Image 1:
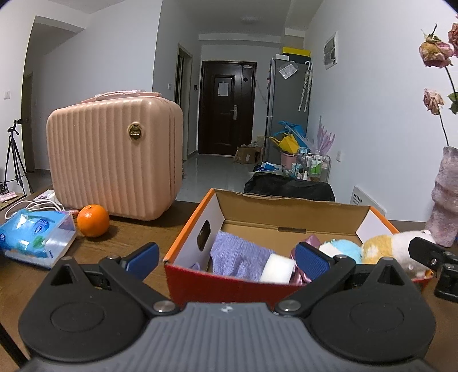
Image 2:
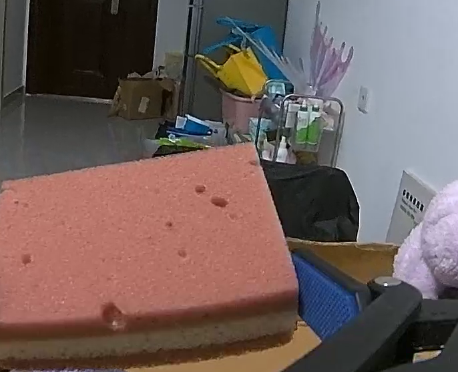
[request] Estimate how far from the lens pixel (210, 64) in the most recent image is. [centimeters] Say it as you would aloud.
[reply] Two hundred fifty-five centimetres
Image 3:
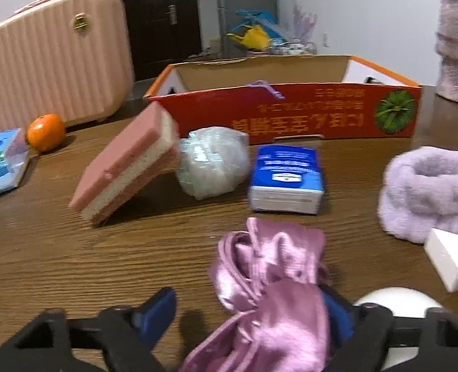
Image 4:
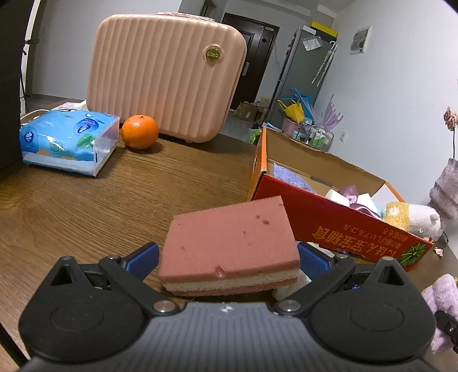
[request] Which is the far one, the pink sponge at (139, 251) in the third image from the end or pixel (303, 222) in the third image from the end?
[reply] Pixel (303, 222) in the third image from the end
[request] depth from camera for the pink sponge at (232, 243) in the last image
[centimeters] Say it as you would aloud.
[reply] Fifteen centimetres
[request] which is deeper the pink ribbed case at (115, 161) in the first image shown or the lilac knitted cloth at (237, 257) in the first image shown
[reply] The pink ribbed case
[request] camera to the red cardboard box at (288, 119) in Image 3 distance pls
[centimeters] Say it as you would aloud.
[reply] Thirty-three centimetres
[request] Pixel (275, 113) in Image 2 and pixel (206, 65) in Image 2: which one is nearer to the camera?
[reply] Pixel (275, 113) in Image 2
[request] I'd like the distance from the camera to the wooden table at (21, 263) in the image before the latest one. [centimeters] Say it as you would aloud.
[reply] Twenty-two centimetres
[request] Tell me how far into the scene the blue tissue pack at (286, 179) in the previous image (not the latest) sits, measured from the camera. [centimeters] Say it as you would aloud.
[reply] Twenty-three centimetres
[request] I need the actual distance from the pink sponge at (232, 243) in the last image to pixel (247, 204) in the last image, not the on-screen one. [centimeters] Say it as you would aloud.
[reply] Four centimetres
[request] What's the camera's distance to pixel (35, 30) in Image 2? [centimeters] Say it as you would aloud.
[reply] Four hundred twenty-two centimetres
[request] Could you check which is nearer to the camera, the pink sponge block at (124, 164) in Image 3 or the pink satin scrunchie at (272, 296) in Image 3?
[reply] The pink satin scrunchie
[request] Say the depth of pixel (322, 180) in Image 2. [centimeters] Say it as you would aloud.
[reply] One hundred eight centimetres
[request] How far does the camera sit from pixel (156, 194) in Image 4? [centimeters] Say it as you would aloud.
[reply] Twenty-six centimetres
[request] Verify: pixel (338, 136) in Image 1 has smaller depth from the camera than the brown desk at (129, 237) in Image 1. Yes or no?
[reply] No
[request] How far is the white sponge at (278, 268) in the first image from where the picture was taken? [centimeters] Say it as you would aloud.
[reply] Twenty-two centimetres
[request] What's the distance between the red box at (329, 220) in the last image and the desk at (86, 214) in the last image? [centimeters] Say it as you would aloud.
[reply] Twenty-seven centimetres
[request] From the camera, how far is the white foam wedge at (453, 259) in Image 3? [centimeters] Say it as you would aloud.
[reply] Fifteen centimetres
